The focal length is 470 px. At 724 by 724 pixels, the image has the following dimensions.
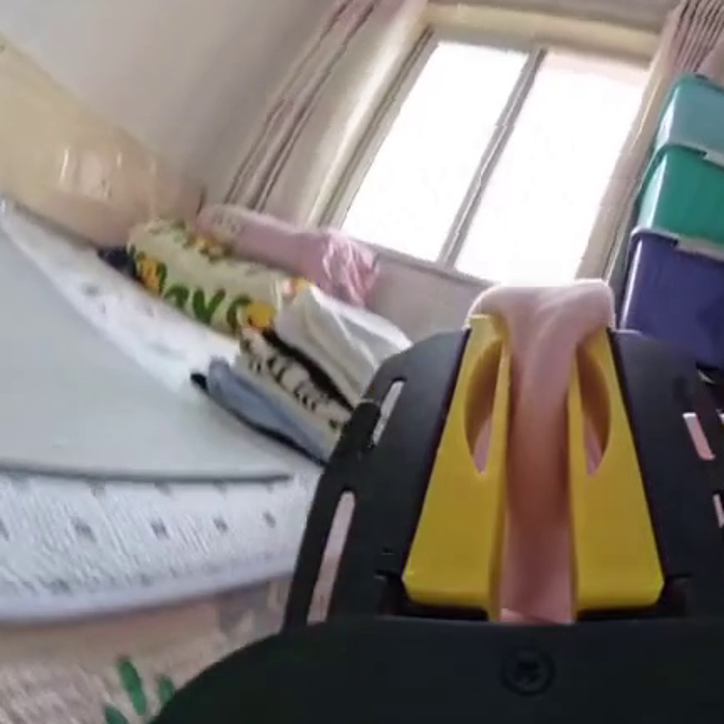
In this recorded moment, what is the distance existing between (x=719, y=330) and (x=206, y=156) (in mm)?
3923

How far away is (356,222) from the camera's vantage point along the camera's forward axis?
3.594 m

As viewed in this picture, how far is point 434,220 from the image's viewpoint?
10.702 feet

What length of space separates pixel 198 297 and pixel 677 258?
2265 mm

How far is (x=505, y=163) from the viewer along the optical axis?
10.079ft

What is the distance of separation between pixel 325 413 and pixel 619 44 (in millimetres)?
3656

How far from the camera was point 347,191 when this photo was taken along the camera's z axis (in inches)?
141.55

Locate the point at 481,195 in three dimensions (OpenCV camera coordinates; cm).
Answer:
(80.2, -117.2, 311.0)

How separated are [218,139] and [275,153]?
724 mm

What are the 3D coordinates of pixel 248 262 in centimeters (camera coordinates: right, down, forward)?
(-67.2, -54.8, 274.3)

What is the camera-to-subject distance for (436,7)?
3384mm

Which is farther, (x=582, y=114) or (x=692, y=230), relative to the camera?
(x=582, y=114)

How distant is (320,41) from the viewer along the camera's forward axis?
3458mm

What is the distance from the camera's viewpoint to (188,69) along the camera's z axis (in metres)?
3.251

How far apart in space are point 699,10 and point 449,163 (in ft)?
7.523

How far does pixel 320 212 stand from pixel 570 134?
77.20 inches

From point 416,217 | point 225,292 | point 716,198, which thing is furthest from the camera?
point 416,217

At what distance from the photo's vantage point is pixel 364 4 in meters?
3.357

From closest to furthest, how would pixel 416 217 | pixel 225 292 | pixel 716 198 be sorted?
pixel 716 198 → pixel 225 292 → pixel 416 217

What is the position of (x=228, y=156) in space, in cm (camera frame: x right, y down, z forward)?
(-120.1, -162.4, 375.8)

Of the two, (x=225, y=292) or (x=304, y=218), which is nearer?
(x=225, y=292)

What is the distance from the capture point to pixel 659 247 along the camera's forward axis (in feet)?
5.007
